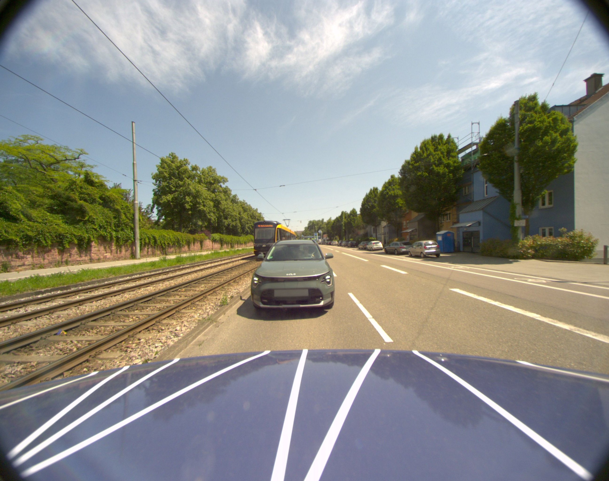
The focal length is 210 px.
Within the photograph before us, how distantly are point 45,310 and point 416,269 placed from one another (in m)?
14.1

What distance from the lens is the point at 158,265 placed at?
1325cm

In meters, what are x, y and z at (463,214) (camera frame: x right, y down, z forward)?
(15.60, -2.82, 21.07)

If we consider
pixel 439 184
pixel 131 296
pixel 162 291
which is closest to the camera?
pixel 131 296

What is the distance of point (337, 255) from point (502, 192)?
1394 centimetres

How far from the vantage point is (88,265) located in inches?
563

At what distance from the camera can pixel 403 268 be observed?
11.6 meters

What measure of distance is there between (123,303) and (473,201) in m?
27.9

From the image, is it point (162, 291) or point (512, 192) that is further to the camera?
point (512, 192)

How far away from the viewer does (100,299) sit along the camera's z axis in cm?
696

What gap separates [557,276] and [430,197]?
54.5 feet

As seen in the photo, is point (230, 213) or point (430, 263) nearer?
point (430, 263)

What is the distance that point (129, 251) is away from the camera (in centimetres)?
1801

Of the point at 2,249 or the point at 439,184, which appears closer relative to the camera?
the point at 2,249

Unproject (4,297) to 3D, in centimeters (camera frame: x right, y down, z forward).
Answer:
(-870, 158, 618)

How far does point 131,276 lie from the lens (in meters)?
10.3

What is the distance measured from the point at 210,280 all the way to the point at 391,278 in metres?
8.05

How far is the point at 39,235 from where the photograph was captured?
11494 millimetres

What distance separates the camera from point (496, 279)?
28.8 feet

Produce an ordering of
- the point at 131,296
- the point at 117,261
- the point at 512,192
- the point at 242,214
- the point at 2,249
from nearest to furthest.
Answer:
the point at 131,296 < the point at 2,249 < the point at 512,192 < the point at 117,261 < the point at 242,214

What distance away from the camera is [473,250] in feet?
65.7

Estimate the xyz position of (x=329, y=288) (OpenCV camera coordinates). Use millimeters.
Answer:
(470, 910, 4321)

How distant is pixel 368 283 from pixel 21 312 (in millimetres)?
10153
